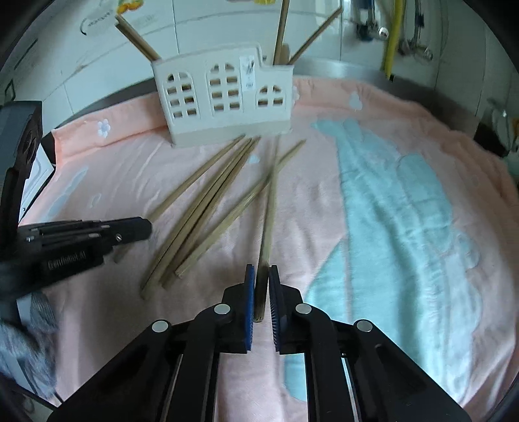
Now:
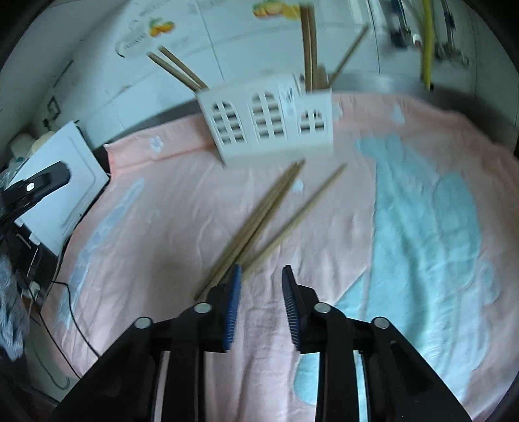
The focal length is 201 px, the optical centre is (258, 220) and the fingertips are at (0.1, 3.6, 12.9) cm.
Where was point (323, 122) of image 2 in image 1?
[282, 98]
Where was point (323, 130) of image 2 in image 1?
[281, 105]
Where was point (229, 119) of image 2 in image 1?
[184, 91]
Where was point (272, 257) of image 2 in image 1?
[232, 230]
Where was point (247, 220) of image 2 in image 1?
[198, 194]
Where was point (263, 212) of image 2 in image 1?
[217, 184]
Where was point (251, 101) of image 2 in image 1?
[210, 72]
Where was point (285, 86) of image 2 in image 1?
[247, 57]
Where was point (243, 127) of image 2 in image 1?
[197, 100]
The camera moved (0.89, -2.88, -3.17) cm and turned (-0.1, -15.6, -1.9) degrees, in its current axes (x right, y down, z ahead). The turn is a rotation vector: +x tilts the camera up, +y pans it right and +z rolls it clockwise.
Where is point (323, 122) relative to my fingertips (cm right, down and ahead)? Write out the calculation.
In image 1: (282, 98)
Lens distortion: too large to triangulate
Estimated depth ≈ 25.6 cm
Right of the camera ≈ 9.4 cm
Down from the camera ≈ -14.3 cm
From the fingertips = (right, down, depth) - fingertips = (9.4, -14.3, 25.6) - (0.1, 3.6, 12.9) = (9.3, -17.9, 12.7) cm
If I closed now, would that point be between the fingertips? no
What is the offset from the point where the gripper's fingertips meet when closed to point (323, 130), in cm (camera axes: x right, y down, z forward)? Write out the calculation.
In image 1: (281, 105)
Lens distortion: too large to triangulate
Estimated depth ≈ 26.5 cm
Right of the camera ≈ 9.6 cm
Down from the camera ≈ -13.5 cm
From the fingertips = (right, down, depth) - fingertips = (9.6, -13.5, 26.5) - (0.1, 3.6, 12.9) = (9.5, -17.1, 13.6) cm
If I closed now, would that point be between the fingertips? no
